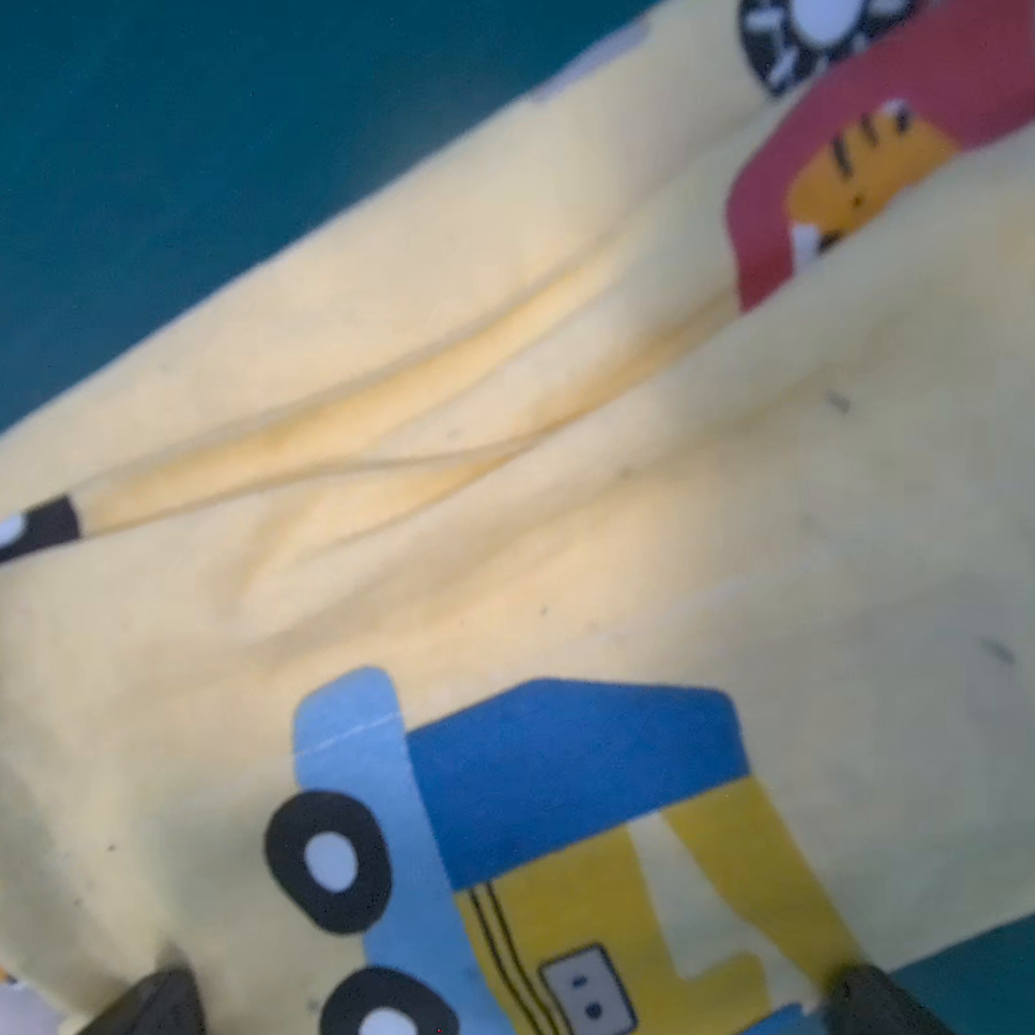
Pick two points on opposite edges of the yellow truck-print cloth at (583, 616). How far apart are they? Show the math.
Actual span: about 12.1 cm
Opposite edges: (399, 184), (758, 1026)
Span in pixels = sqrt((758 - 399)^2 + (1026 - 184)^2) = 915 px
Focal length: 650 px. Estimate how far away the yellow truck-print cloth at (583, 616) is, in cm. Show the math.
Depth = focal length * actual span / span in pixels = 650 * 12.1 / 915 = 8.6 cm
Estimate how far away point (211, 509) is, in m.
0.088
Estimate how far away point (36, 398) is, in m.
0.092
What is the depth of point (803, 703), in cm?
8.5
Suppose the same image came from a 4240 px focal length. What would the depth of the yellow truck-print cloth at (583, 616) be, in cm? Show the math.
Depth = focal length * actual span / span in pixels = 4240 * 12.1 / 915 = 56.1 cm
